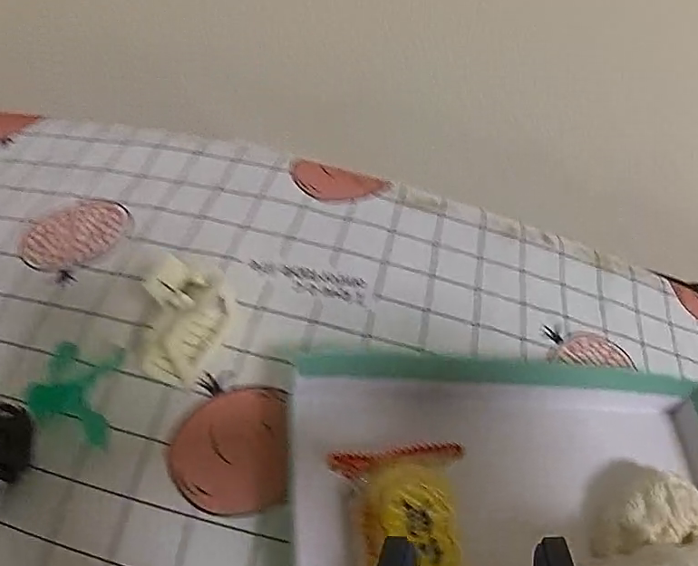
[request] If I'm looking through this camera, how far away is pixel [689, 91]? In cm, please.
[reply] 33.2 centimeters
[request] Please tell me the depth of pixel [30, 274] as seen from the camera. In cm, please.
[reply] 28.5 centimeters
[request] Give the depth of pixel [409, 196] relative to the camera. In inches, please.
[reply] 14.8 inches
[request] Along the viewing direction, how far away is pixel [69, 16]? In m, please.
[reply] 0.390 meters
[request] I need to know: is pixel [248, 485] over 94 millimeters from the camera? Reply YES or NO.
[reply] YES
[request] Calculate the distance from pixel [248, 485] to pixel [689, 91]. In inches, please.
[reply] 14.9 inches
